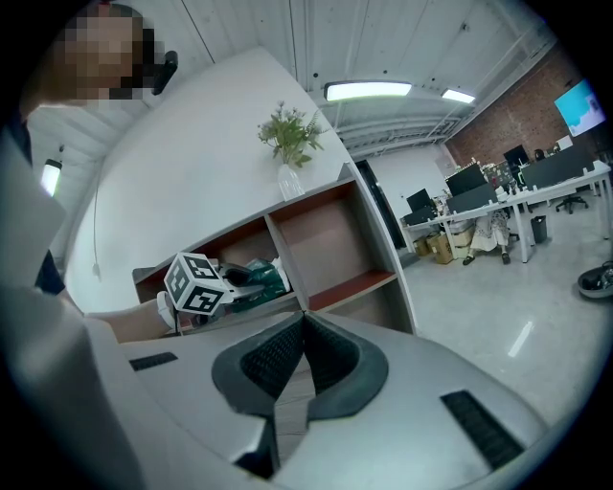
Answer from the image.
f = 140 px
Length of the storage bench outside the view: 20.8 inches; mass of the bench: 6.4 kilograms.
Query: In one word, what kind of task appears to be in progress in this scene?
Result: Manipulation
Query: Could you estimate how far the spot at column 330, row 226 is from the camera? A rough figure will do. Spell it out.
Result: Forty-eight centimetres.
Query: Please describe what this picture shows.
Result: A wide-angle view over a gripper shows a compartmented shelving unit with a vase of greenery on top, a person with a blurred face at the left, and office desks with monitors in the background.
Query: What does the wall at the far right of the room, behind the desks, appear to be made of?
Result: Reddish-brown brick
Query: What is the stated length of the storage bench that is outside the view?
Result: The stated length of the storage bench is 20.8 inches.
